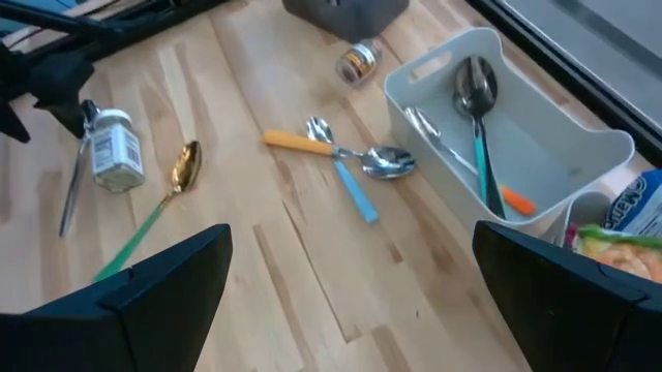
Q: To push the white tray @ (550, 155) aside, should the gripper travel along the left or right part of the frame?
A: right
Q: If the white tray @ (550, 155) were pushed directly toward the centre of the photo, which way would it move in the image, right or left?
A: left
